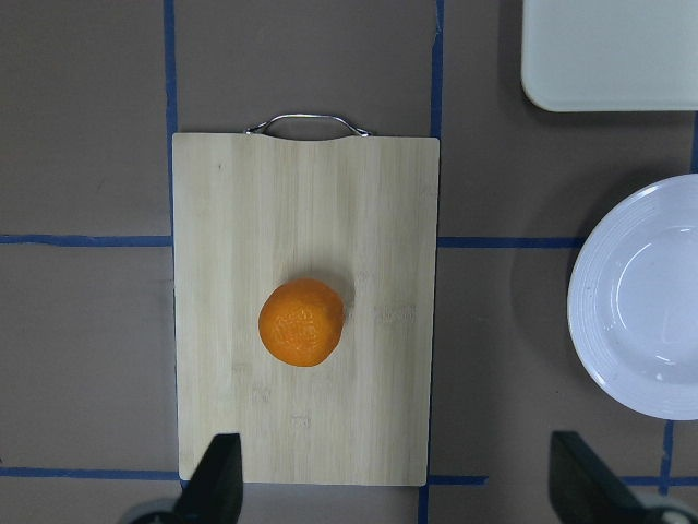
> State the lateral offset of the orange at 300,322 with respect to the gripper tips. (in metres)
0.054 metres to the left
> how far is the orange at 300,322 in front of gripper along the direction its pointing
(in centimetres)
Roughly 24.6 centimetres
